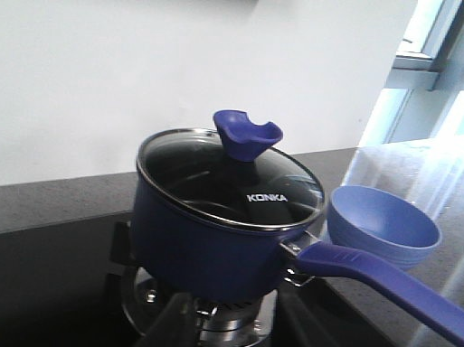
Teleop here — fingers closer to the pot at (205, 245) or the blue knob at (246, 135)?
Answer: the pot
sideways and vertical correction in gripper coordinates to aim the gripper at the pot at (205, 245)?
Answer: left by 2.0 cm, then down by 7.4 cm
